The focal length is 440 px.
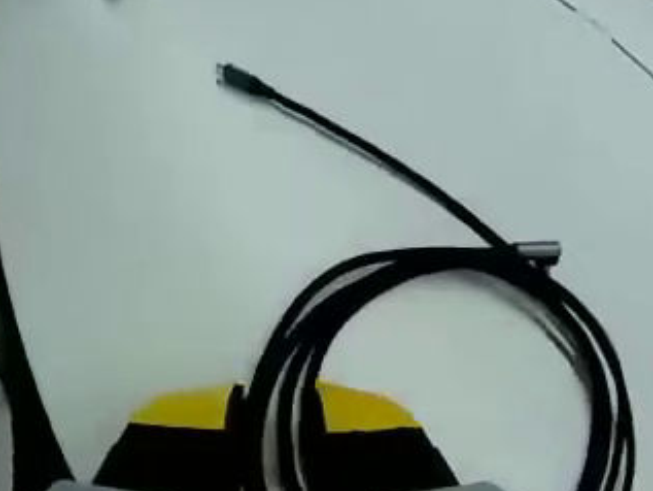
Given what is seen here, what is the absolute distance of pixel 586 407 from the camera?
0.159 meters

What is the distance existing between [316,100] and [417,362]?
0.145m

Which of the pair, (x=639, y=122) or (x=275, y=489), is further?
(x=639, y=122)

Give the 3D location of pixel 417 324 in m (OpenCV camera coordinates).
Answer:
(0.036, 0.032, 0.168)

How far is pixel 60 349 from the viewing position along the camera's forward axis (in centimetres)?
13.4

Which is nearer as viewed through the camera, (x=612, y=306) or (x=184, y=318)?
(x=184, y=318)

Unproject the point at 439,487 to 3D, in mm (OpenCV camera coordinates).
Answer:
(22, 45, 71)

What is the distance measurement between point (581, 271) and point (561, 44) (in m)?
0.259

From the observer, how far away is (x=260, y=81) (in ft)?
0.708

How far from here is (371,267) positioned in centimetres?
17.6

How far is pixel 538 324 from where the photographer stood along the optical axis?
0.582 feet

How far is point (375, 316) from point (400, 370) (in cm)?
2.3

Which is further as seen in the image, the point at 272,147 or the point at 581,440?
the point at 272,147

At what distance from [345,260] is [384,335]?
1.31 inches

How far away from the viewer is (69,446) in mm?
117

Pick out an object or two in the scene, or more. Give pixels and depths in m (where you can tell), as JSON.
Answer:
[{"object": "thin strip", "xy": [590, 21], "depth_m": 0.400}, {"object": "black Type-C cable", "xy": [456, 291]}]

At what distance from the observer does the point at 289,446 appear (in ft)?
0.431

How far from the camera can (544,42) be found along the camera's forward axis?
1.081ft
